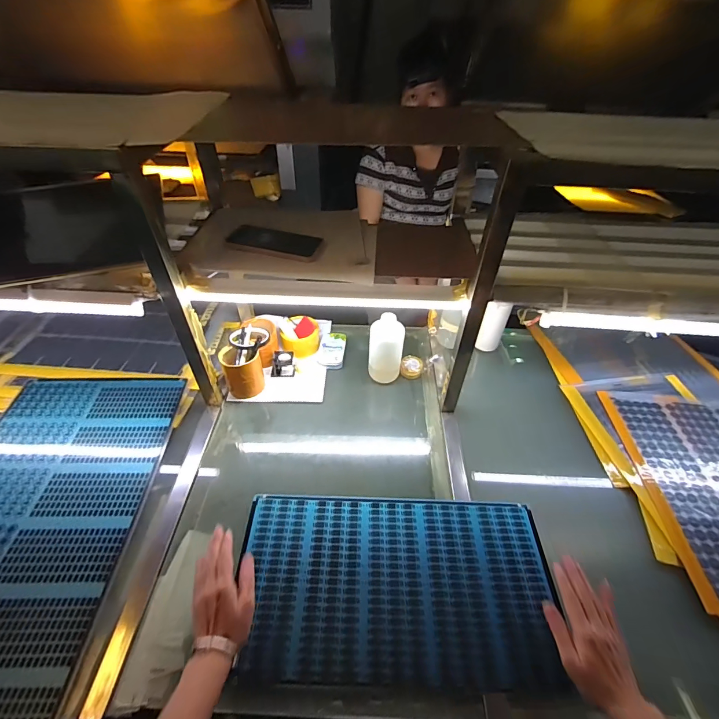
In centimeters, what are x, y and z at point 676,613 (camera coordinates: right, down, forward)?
(47.6, 38.1, 55.6)

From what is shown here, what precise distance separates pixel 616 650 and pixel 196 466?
702 millimetres

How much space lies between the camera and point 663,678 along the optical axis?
20.65 inches

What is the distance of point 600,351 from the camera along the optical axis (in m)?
0.980

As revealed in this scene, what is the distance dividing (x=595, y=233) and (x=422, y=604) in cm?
79.6

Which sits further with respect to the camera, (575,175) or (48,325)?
(48,325)

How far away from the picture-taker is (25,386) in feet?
2.683

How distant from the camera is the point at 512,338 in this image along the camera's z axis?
3.212ft

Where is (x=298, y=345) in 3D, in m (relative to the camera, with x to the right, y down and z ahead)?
(-0.151, -0.034, 0.914)

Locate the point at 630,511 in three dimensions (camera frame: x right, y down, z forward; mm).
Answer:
(484, 271, 660)

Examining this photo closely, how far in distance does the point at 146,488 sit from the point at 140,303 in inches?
13.24

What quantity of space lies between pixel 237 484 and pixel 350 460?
0.217 meters

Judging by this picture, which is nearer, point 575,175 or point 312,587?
point 575,175

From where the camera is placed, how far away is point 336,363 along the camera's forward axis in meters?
0.896

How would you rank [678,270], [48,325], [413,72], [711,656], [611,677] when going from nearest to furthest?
[611,677] → [711,656] → [678,270] → [48,325] → [413,72]

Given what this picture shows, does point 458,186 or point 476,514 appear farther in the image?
point 458,186

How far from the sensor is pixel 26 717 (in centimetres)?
48.8

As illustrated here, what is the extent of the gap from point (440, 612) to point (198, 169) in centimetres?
88.9

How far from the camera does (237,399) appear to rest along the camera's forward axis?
82.9cm

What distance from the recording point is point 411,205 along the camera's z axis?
1.444 metres

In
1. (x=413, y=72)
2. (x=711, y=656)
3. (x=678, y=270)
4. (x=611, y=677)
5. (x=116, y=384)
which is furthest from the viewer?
(x=413, y=72)

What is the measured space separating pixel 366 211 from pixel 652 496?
126.6 centimetres

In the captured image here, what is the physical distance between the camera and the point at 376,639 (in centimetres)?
51.9
